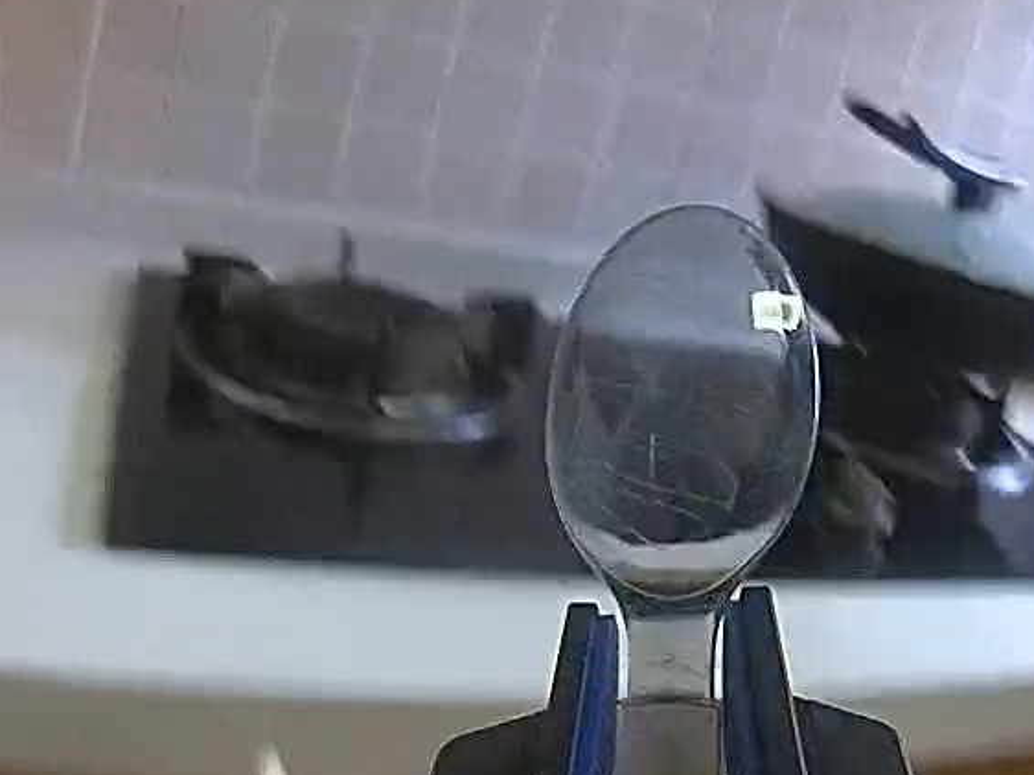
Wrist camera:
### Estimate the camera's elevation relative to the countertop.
approximately 24.3 centimeters

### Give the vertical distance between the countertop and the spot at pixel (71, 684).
approximately 0.0 centimeters

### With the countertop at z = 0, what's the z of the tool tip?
approximately 17.6 centimeters

